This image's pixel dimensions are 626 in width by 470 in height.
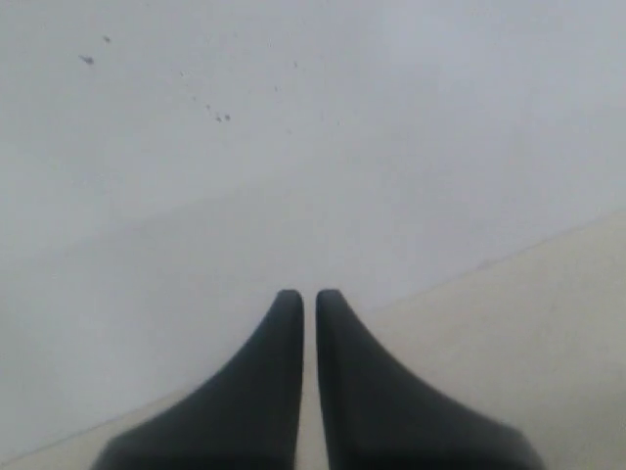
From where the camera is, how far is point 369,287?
0.664m

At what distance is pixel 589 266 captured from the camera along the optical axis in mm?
674

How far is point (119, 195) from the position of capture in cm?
51.2

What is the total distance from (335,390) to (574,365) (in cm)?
55.9

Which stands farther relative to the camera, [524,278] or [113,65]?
[524,278]

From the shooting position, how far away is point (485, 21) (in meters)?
0.569

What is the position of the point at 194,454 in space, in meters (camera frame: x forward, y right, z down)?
(0.049, -0.012, 0.024)

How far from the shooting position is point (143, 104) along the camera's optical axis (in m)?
0.486

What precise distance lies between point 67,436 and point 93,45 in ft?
1.531

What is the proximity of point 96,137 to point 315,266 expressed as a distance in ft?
0.979

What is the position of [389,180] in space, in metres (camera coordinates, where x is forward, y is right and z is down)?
(0.611, 0.100, -0.041)

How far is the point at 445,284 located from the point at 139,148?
1.501 feet

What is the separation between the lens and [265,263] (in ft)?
1.967

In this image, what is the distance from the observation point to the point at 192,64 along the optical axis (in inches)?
19.16

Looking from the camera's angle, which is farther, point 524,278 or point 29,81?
point 524,278

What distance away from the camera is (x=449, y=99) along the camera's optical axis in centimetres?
59.4

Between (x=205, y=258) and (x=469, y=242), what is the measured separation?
14.62 inches

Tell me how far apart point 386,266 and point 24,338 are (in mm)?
443

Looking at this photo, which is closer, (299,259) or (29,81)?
(29,81)

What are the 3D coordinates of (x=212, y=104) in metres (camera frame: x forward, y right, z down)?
(0.508, -0.104, -0.115)

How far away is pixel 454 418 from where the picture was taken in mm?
62
